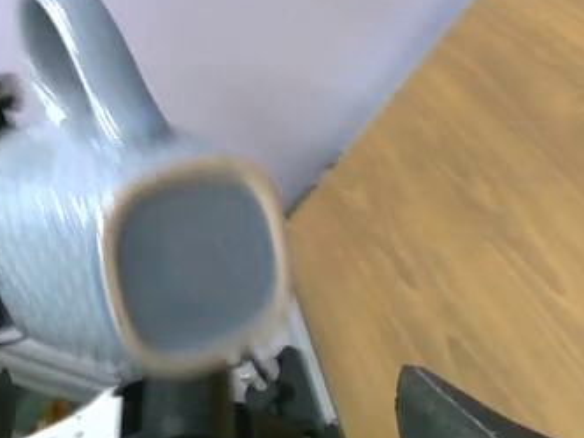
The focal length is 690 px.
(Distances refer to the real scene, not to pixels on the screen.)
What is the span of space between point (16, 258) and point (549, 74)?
0.411 meters

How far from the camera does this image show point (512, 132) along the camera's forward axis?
0.481 meters

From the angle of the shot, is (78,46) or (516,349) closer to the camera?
(78,46)

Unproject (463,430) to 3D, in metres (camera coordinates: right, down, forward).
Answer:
(0.026, 0.032, 0.105)

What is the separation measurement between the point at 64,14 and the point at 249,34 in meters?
0.478

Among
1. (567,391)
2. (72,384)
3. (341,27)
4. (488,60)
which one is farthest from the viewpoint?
(72,384)

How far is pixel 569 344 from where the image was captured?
0.376 m

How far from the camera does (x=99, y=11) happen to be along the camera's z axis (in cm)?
15.2

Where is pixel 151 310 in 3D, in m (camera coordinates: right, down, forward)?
(-0.027, 0.018, 0.132)

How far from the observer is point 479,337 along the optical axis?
0.426 meters

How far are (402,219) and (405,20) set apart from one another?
0.202 metres

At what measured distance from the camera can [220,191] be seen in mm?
136

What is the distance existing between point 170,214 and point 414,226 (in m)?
0.403

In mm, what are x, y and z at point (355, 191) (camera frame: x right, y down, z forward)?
(52, -22, 598)

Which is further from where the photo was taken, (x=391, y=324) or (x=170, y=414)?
(x=391, y=324)

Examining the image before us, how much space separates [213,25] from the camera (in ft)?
1.970

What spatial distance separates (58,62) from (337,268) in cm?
42.4

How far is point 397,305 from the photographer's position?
1.621 ft

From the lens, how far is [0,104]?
0.814ft

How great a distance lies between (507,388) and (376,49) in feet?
1.164

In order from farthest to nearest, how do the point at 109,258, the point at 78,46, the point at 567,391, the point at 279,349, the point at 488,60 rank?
the point at 279,349
the point at 488,60
the point at 567,391
the point at 78,46
the point at 109,258

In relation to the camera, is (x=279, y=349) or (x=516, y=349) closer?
(x=516, y=349)

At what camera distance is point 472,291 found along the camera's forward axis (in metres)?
0.446
